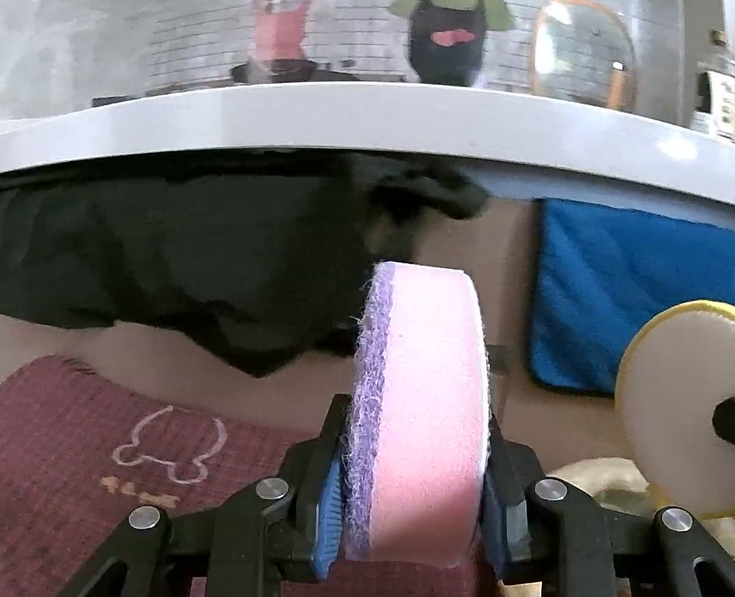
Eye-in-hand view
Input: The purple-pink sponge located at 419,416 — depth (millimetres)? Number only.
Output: 88
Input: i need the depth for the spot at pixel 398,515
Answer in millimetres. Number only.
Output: 83
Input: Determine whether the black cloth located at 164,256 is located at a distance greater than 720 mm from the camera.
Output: No
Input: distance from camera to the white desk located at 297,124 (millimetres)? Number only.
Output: 308
